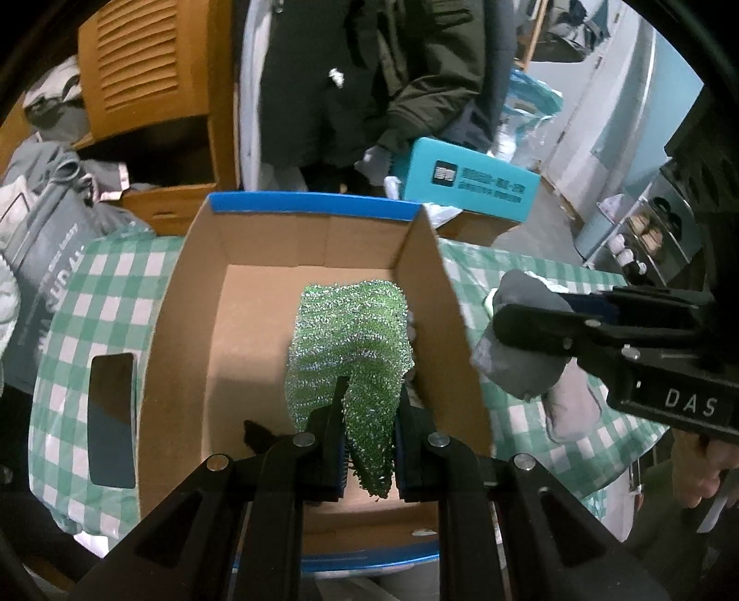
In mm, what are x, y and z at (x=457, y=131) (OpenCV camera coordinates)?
(190, -380, 490)

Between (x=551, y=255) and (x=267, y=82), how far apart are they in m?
1.30

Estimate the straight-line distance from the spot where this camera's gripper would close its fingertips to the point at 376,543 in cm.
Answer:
12.6

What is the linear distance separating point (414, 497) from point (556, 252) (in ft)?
4.76

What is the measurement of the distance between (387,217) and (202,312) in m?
0.21

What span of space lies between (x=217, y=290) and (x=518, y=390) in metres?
0.30

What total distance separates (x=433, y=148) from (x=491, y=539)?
1.864ft

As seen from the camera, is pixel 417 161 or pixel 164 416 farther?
pixel 417 161

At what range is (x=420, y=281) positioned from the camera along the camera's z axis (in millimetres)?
279

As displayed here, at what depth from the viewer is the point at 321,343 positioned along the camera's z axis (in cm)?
12.2

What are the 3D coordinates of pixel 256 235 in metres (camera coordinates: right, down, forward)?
(-0.124, -0.085, 0.289)

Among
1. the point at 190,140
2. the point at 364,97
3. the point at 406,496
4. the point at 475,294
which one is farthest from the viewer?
the point at 190,140

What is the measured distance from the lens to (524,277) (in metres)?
0.12

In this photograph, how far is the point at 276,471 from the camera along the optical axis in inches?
2.48

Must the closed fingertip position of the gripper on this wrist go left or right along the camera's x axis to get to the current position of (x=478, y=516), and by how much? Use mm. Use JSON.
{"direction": "right", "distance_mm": 25}

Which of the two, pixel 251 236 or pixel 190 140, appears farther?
pixel 190 140

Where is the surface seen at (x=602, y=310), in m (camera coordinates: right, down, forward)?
(0.116, -0.001, 0.104)

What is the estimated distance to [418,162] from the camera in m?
0.48

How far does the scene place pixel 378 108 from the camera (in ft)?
1.69

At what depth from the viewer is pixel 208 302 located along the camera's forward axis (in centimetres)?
26.1

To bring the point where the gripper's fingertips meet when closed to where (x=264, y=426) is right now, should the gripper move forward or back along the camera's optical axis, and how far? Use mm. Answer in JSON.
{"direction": "forward", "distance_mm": 110}

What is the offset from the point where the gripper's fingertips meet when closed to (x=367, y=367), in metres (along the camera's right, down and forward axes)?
(0.000, -0.014, -0.023)

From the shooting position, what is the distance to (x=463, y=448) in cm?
7.1

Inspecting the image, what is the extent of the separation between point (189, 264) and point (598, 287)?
0.70 m

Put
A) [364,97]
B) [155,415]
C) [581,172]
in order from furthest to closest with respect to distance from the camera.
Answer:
[581,172]
[364,97]
[155,415]

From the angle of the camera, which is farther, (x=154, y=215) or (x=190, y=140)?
(x=154, y=215)

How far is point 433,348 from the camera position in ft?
0.82
